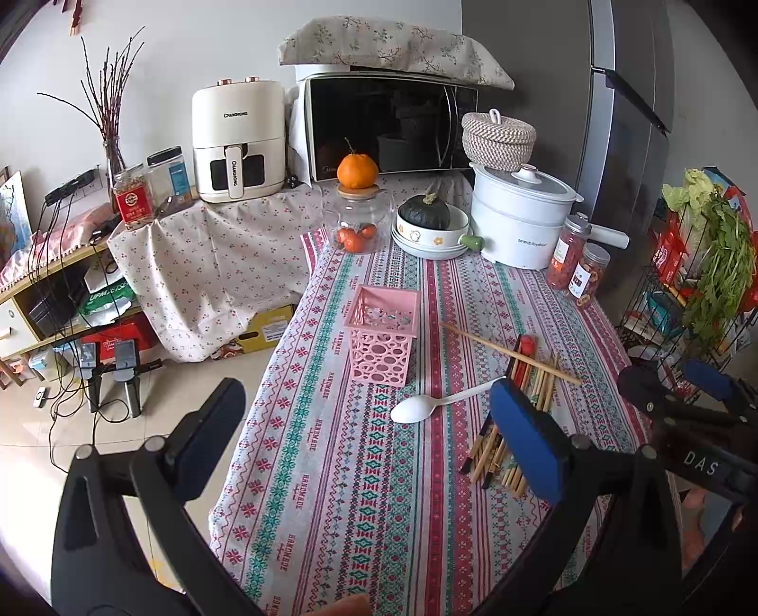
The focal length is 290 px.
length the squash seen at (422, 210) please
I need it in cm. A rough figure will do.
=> around 10 cm
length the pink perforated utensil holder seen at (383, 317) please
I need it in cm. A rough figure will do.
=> around 12 cm
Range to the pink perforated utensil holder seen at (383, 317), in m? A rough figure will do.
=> 0.37 m, roughly.
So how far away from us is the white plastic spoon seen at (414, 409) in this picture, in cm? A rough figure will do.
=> Looks like 31 cm.
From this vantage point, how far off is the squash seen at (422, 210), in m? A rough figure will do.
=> 0.53 m, roughly.
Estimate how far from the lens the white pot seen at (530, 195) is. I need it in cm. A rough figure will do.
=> 44 cm or so.
